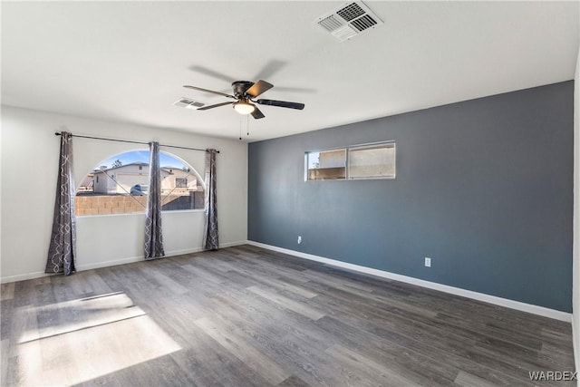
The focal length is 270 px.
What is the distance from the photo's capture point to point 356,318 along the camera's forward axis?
2.91 metres

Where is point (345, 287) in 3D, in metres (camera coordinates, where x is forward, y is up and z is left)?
(3.83, -1.33, -0.78)

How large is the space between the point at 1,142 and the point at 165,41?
3609mm

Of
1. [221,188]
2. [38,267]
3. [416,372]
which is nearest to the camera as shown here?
[416,372]

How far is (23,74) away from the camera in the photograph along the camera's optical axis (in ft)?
9.37

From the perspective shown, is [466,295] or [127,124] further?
[127,124]

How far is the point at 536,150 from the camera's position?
120 inches

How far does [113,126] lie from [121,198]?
130cm

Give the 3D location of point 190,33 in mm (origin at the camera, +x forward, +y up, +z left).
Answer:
(2084, 1228, 760)

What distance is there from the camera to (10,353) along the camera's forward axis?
2.25 m

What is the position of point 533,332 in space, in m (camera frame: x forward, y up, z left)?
(2.63, -1.34, -2.35)

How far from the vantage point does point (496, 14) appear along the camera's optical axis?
6.03ft

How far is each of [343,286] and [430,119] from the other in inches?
105

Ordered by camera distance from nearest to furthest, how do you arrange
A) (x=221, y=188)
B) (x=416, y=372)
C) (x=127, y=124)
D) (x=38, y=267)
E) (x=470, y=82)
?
(x=416, y=372) → (x=470, y=82) → (x=38, y=267) → (x=127, y=124) → (x=221, y=188)

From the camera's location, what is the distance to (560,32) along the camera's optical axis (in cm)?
202

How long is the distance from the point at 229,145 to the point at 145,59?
398cm

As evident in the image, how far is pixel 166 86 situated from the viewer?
10.3 ft

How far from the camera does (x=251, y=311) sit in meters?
3.08

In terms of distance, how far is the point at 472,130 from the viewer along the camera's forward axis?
3.48 meters

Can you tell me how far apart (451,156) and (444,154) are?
94mm

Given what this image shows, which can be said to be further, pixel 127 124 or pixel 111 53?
pixel 127 124

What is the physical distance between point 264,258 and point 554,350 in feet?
13.6
